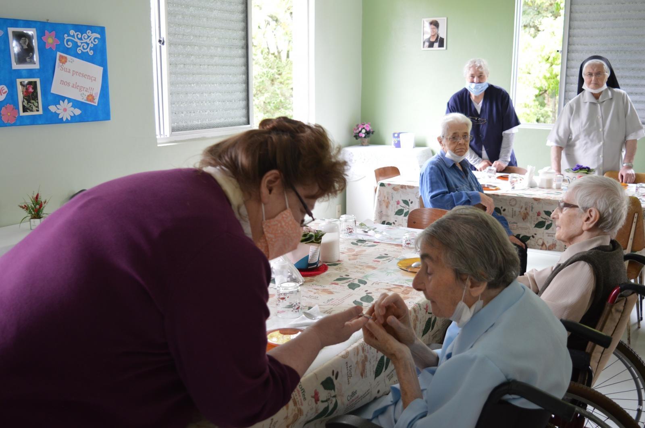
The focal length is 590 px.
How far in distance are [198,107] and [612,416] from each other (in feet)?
12.5

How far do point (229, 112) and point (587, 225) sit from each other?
3.54 meters

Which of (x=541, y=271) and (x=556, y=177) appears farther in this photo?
(x=556, y=177)

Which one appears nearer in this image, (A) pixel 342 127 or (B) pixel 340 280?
(B) pixel 340 280

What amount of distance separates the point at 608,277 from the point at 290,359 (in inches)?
52.1

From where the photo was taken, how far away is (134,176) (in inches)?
43.6

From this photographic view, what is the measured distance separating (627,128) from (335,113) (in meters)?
2.82

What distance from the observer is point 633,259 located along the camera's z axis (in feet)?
7.50

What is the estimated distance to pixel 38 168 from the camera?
3451 millimetres

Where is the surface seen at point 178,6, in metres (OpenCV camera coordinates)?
(-1.07, -1.54, 4.39)

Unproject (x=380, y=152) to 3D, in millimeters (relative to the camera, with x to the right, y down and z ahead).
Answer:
(617, -653, 6242)

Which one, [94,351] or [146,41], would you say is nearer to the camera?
[94,351]

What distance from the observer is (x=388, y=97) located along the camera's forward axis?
6605mm

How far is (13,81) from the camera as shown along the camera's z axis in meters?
3.22

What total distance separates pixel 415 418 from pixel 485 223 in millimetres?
529

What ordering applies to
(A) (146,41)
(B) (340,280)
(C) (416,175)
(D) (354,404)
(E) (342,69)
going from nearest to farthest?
1. (D) (354,404)
2. (B) (340,280)
3. (A) (146,41)
4. (C) (416,175)
5. (E) (342,69)

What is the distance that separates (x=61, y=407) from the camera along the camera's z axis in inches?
38.1

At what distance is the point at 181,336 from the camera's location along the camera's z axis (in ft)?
3.14

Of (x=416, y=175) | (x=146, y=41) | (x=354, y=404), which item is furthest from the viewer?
(x=416, y=175)

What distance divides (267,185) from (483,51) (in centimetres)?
538

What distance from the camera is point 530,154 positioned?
595 cm

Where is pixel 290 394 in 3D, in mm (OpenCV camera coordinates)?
(-63, 355, 1158)

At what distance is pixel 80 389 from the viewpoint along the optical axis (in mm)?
963
